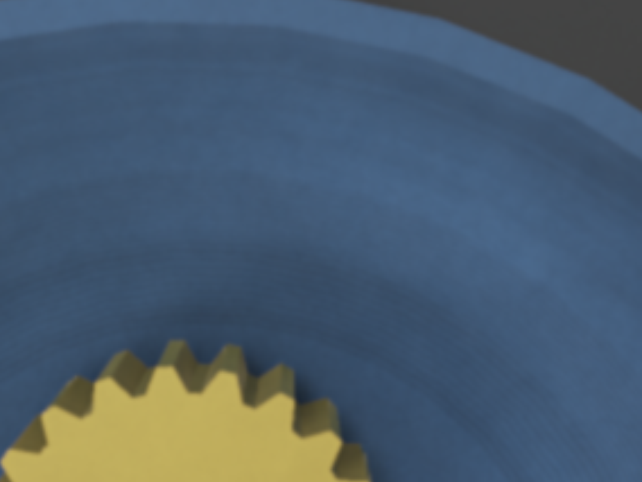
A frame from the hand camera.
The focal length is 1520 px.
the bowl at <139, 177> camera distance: 14.4 centimetres.
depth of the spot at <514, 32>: 16.0 centimetres.
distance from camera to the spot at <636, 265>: 13.7 centimetres.
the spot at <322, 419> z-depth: 14.8 centimetres.
